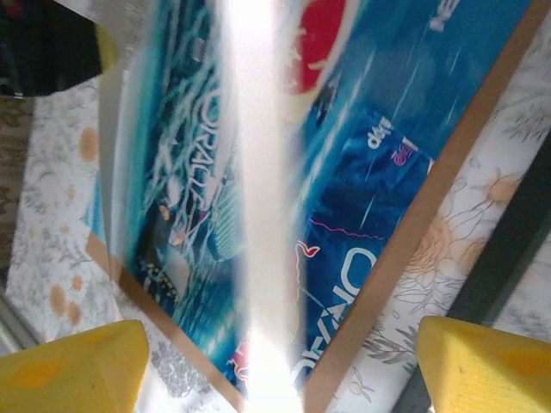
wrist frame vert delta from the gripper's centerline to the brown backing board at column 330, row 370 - down: 4.8 inches
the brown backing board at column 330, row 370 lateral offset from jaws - right: 1.4 inches
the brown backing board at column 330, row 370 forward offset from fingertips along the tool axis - 3.4 inches
